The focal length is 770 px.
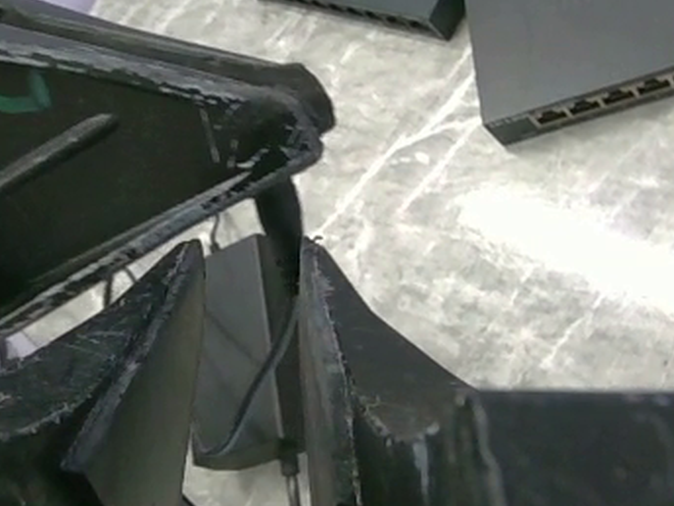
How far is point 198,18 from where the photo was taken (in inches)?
20.87

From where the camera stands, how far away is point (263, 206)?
0.15 meters

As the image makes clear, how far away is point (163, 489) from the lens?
0.11 m

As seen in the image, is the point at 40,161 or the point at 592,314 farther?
the point at 592,314

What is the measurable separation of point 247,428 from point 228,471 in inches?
2.20

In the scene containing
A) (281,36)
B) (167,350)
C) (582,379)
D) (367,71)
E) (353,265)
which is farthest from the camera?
(281,36)

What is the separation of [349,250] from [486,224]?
0.07m

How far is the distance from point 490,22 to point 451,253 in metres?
0.11

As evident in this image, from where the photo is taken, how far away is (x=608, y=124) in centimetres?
35.0

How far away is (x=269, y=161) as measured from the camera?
0.13 metres

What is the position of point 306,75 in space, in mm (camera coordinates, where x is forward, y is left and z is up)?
(144, 6, 34)

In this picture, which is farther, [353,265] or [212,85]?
[353,265]

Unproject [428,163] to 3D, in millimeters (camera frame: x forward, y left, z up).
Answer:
(396, -46, 46)

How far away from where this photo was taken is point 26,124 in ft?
0.43

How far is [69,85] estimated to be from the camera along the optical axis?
12.8 cm

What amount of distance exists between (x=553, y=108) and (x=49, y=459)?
0.32 metres

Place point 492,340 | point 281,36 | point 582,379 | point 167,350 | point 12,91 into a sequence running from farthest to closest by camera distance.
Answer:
point 281,36 > point 492,340 > point 582,379 > point 12,91 > point 167,350

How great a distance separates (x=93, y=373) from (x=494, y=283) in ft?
0.96

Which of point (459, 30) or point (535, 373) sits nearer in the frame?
point (535, 373)

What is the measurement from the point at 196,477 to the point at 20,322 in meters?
0.30

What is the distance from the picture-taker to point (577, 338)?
1.096 feet

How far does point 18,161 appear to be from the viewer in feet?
0.44

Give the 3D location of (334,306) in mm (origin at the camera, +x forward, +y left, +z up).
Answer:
(110, 1, -7)
